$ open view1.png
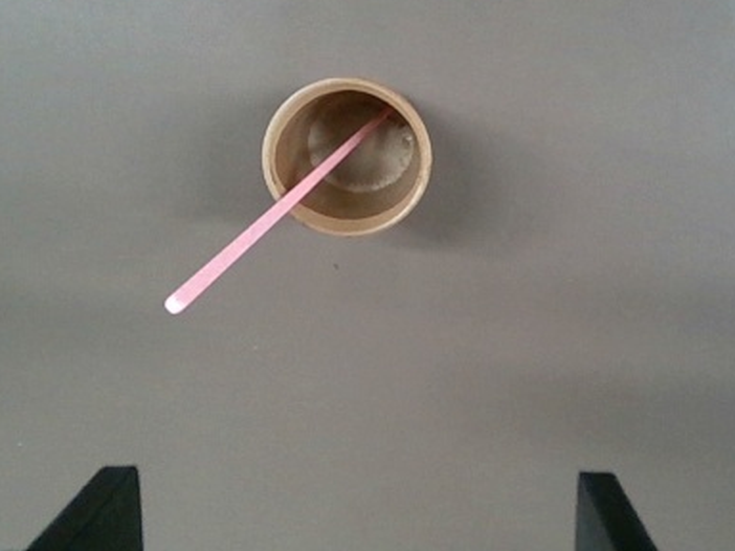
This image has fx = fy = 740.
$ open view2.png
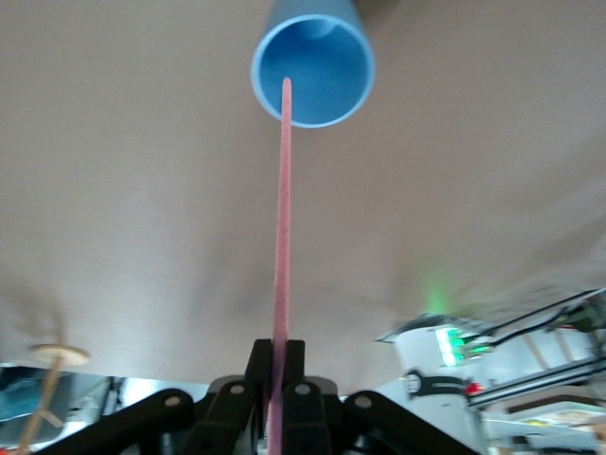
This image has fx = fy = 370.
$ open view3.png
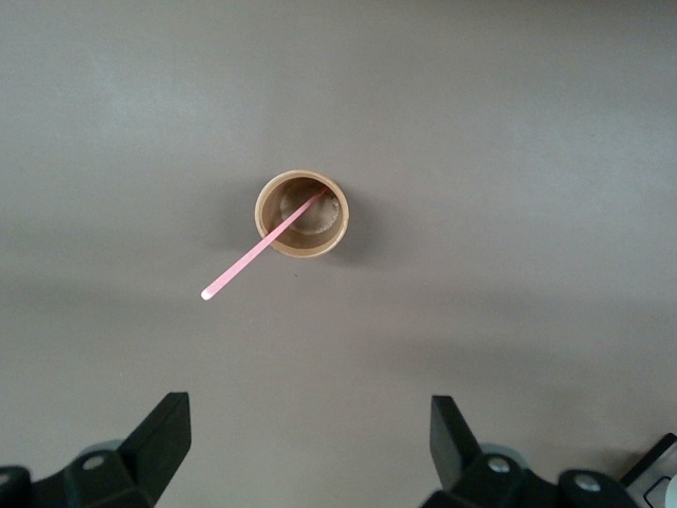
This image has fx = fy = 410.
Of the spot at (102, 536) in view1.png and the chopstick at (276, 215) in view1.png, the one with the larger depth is the chopstick at (276, 215) in view1.png.
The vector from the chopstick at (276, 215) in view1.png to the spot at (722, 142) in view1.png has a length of thirty-one centimetres.
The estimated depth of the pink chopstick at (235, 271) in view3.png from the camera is thirty-one centimetres.
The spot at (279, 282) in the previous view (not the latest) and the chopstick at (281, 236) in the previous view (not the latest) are two centimetres apart.
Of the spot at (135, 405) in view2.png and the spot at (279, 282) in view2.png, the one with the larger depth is the spot at (279, 282) in view2.png.
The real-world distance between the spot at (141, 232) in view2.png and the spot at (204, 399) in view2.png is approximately forty-nine centimetres.
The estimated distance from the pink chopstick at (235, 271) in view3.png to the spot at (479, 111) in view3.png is thirty-four centimetres.
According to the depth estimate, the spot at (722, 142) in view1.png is forty-seven centimetres from the camera.
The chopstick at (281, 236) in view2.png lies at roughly seventeen centimetres from the camera.
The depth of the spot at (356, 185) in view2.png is forty-seven centimetres.
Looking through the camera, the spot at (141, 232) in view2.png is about fifty-five centimetres away.
